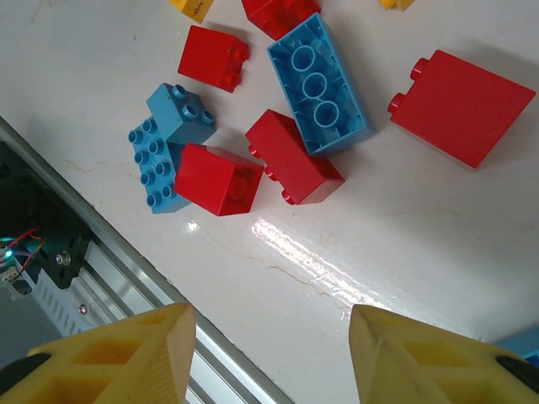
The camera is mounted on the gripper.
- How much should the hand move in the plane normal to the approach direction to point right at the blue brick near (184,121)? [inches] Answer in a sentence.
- The sideways and vertical offset from the gripper's axis to the blue brick near (184,121) is 2.1 inches to the left and 1.0 inches up.
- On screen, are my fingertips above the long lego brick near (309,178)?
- Nope.
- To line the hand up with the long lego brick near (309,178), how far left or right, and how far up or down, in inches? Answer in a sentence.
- Shift 0.7 inches to the right and 0.5 inches up.
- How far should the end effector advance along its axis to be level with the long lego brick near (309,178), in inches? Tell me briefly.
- 3.0 inches from the fingertips.
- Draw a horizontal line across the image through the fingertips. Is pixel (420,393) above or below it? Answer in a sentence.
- Pixel (420,393) appears below the fingertips in the image.
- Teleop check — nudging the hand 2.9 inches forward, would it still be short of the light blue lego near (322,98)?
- yep
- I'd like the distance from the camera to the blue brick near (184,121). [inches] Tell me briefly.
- Looks like 7.8 inches.
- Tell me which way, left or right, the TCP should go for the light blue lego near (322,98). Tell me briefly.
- Right, no doubt.
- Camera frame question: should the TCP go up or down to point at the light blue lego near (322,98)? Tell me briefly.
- Up, as the camera sees it.
